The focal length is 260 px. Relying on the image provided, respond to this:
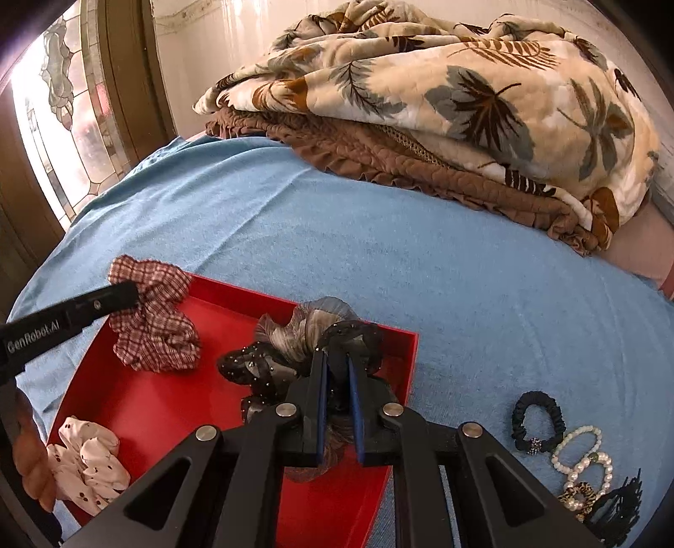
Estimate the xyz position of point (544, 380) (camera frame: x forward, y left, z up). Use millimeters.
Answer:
(153, -177, -74)

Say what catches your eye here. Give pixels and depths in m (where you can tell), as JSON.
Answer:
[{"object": "pink dotted scrunchie", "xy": [86, 461]}, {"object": "grey-and-black sheer ruffled scrunchie", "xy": [303, 332], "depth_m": 0.146}, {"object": "black hair tie", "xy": [537, 419]}]

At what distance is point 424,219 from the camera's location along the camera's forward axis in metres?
0.286

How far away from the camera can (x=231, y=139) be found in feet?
1.242

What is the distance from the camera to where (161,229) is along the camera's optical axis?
0.944 feet

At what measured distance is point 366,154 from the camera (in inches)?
13.40

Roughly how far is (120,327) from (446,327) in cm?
25.0

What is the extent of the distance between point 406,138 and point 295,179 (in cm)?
16.6

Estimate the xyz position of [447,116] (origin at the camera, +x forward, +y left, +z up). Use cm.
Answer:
(22.8, -13.3, 20.3)

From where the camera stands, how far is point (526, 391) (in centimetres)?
15.1

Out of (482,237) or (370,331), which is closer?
(370,331)

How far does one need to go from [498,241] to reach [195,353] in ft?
1.080

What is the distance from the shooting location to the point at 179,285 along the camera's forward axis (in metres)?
0.168

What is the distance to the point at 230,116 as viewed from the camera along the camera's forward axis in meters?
0.433

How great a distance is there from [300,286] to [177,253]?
0.519 ft

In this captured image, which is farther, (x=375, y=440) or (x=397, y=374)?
(x=397, y=374)

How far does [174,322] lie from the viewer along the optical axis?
16.0 cm

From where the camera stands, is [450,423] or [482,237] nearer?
[450,423]
